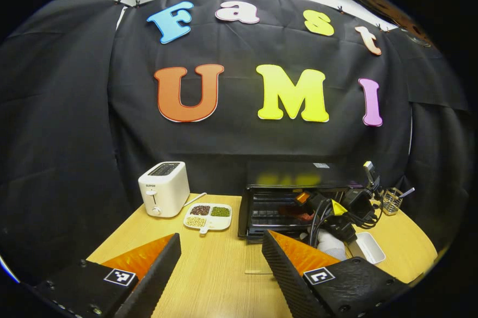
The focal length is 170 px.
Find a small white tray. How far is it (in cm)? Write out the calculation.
Pixel: (216, 223)
Opposite edges: (184, 217), (231, 219)
Span in pixels = sqrt((231 - 184)^2 + (219 - 217)^2) = 47 px
Actual span: about 14.7 cm
Depth = focal length * actual span / span in pixels = 170 * 14.7 / 47 = 53.2 cm
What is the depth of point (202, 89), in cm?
67.1
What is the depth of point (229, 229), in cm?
48.2
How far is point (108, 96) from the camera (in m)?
0.615
